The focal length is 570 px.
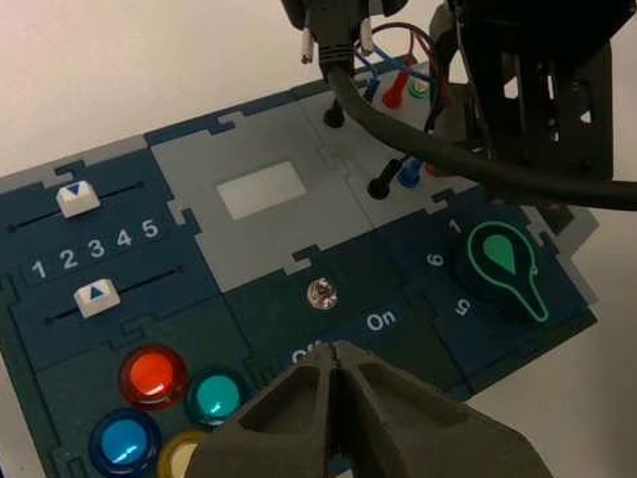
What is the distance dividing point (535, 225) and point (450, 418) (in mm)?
301

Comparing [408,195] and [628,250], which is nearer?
[408,195]

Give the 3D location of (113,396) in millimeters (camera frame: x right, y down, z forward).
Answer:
(-99, 76, 264)

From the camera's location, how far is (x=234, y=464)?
7.6 cm

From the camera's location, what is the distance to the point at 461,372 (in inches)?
12.27

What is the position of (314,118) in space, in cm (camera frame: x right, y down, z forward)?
(-0.3, -7.6, 36.4)

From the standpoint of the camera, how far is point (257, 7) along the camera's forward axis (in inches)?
20.16

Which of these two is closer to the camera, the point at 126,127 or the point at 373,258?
the point at 373,258

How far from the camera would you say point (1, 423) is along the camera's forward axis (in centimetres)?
31.7

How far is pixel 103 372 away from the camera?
268mm

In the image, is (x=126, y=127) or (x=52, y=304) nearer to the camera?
(x=52, y=304)

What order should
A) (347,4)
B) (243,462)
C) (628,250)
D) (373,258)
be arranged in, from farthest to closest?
(628,250) → (373,258) → (347,4) → (243,462)

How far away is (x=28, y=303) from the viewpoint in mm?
274

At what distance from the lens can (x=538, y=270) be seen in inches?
13.77

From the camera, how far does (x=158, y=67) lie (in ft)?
1.51

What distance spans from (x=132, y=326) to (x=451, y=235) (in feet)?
0.63

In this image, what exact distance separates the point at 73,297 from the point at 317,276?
128mm

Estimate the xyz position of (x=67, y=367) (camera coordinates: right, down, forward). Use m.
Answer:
(-0.121, 0.062, 0.265)

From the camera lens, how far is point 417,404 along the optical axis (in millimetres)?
96

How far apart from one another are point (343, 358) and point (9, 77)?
41.3cm

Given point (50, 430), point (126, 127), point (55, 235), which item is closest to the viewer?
point (50, 430)

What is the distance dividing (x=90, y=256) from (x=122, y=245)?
1.7 cm
